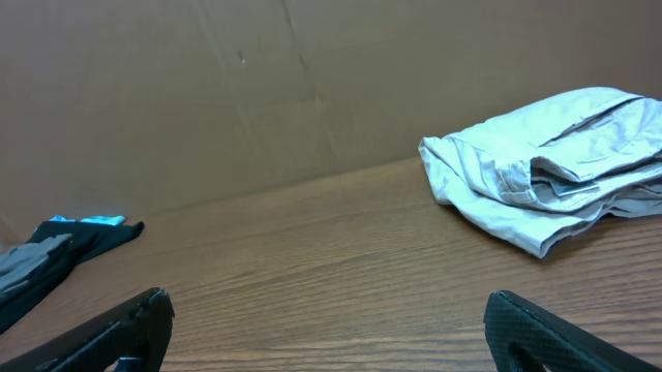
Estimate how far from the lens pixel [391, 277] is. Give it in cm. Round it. about 36 centimetres
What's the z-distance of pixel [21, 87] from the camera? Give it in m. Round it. about 0.64 metres
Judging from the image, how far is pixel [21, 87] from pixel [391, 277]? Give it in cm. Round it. about 77 centimetres
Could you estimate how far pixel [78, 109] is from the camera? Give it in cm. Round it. about 65 centimetres
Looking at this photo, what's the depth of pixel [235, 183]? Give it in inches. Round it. about 27 inches
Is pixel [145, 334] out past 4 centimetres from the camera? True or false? true
